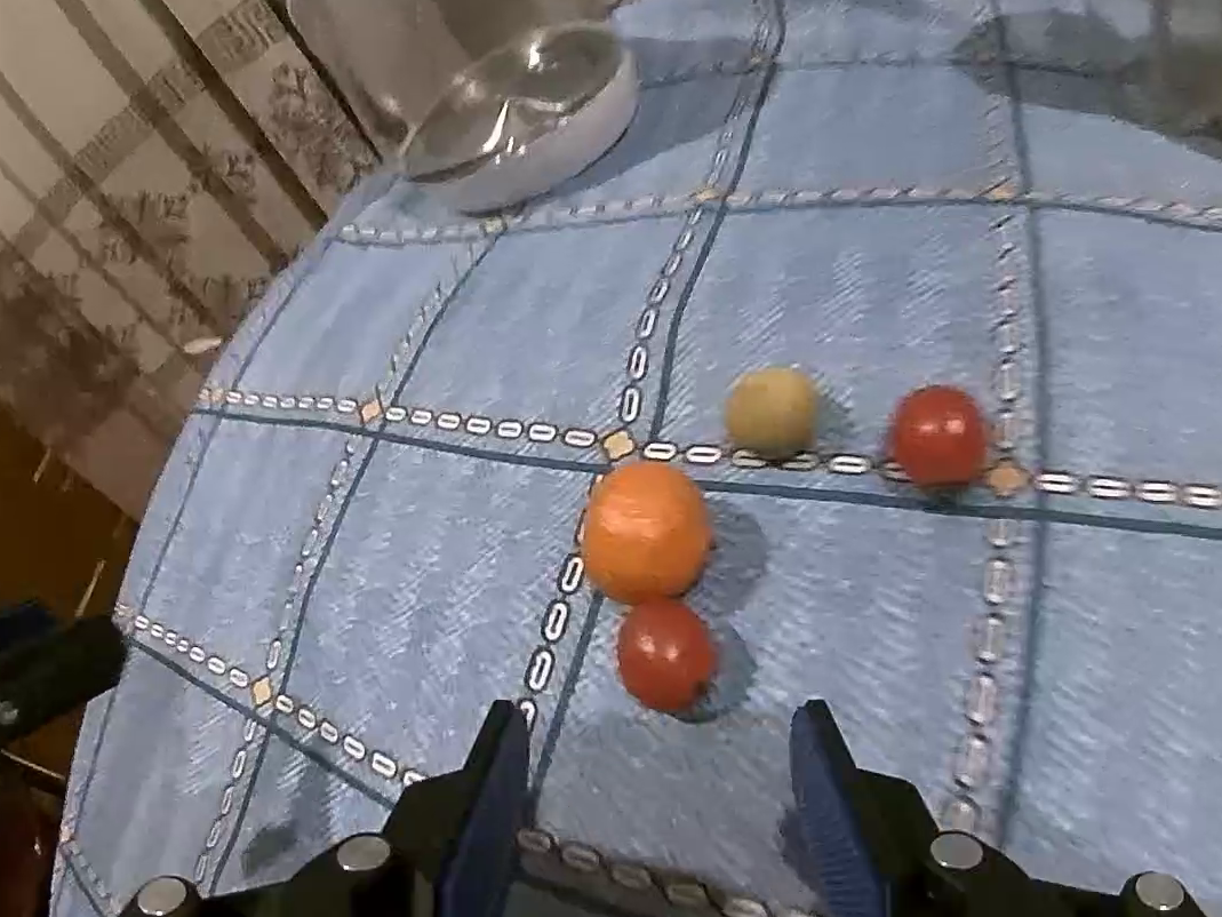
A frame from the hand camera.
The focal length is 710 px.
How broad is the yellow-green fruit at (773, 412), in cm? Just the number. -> 2.8
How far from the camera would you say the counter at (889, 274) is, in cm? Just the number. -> 22.6
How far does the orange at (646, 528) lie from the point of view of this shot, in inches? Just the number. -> 7.3
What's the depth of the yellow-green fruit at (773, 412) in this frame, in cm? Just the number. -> 20.1
